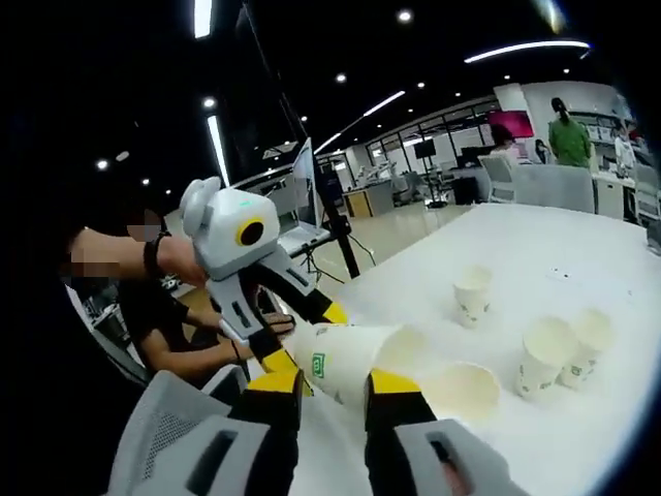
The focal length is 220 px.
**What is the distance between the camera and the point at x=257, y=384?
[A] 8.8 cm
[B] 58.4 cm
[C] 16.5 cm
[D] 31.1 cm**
A

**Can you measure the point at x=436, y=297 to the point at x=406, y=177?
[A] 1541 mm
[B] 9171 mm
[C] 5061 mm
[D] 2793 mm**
C

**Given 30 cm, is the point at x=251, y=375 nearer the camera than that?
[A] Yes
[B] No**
B

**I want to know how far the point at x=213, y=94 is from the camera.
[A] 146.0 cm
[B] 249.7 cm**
A

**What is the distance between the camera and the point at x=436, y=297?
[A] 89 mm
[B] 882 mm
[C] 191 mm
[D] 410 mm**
D

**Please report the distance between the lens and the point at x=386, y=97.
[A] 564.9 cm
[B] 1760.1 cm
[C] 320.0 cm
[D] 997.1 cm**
C

